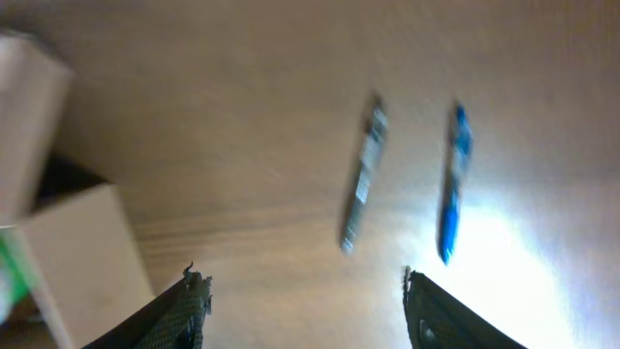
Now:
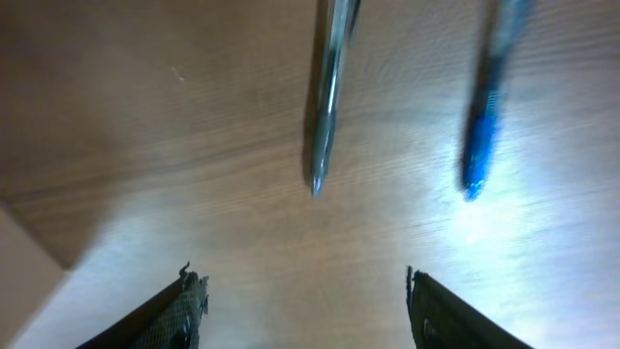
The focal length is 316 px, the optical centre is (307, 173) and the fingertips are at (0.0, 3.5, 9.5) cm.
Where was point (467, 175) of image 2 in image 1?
[443, 246]
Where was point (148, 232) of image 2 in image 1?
[224, 271]
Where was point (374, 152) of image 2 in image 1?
[383, 229]
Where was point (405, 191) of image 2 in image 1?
[402, 255]
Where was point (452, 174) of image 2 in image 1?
[433, 245]
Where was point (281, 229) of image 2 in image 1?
[316, 276]
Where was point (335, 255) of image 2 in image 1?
[352, 300]
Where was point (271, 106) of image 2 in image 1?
[324, 195]
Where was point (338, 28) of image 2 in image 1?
[369, 155]
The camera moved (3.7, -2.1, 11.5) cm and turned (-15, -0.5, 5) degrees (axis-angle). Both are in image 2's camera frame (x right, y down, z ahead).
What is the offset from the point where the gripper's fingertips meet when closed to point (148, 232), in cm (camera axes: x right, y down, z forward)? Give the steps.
Match in image 1: (224, 271)
Lens distortion: small
Without the rotation = (224, 271) rotated by (15, 0.5, -5) degrees = (236, 192)
Disparity in x = 236 - 148 = 88 px
Pixels from centre = 236 - 307 = -71 px
Depth = (focal length * move right - pixels from centre * move ahead) / disparity = (316 * 3.7 - (-71) * 11.5) / 88 = (1169.2 - (-816.5)) / 88 = 1985.7 / 88 = 22.6 cm
Right of the camera = (x - centre x) * depth / focal length = (148 - 307) * 22.6 / 316 = -11.4 cm
Down from the camera = (y - centre y) * depth / focal length = (232 - 173) * 22.6 / 316 = 4.2 cm
Offset = (right, down, depth) - fingertips = (-11.4, 4.2, 22.6) - (0.0, 3.5, 9.5) = (-11.4, 0.7, 13.1) cm
If I closed now, would that point be between the fingertips? no
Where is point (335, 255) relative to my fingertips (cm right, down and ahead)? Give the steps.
Match in image 1: (352, 300)
Lens distortion: small
Without the rotation = (352, 300) rotated by (15, 0.5, -5) degrees = (359, 207)
Disparity in y = 207 - 255 = -48 px
Pixels from centre = 207 - 173 = 34 px
Depth = (focal length * move down - pixels from centre * move ahead) / disparity = (316 * (-2.1) - 34 * 11.5) / (-48) = (-663.6 - 391) / (-48) = -1054.6 / (-48) = 22.0 cm
Right of the camera = (x - centre x) * depth / focal length = (335 - 307) * 22.0 / 316 = 1.9 cm
Down from the camera = (y - centre y) * depth / focal length = (255 - 173) * 22.0 / 316 = 5.7 cm
Offset = (right, down, depth) - fingertips = (1.9, 5.7, 22.0) - (0.0, 3.5, 9.5) = (1.9, 2.2, 12.5) cm
If I closed now, would that point be between the fingertips? no
